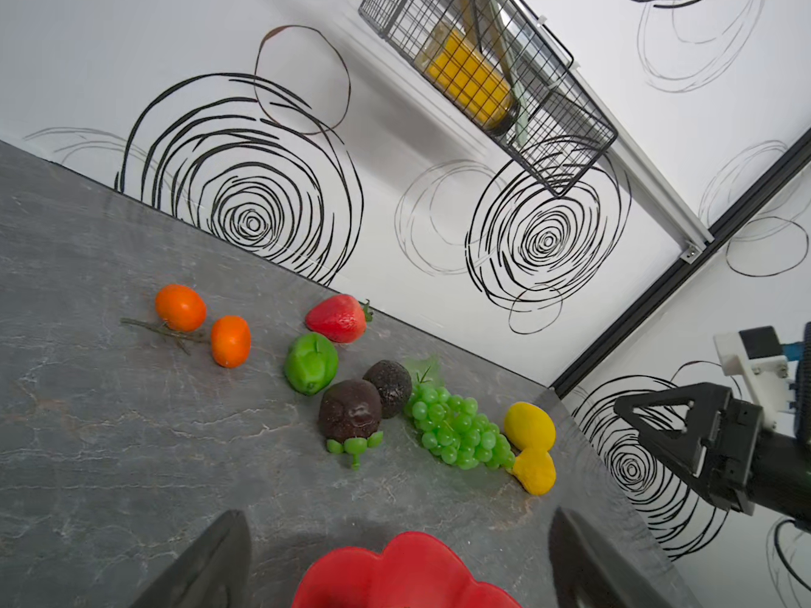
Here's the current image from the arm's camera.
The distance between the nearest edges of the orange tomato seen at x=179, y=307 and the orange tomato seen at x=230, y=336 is 0.012 meters.
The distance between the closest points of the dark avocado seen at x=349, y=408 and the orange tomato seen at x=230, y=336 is 0.076 meters.
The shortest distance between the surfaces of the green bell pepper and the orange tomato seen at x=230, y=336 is 0.041 meters.
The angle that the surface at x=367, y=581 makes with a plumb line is 38 deg.
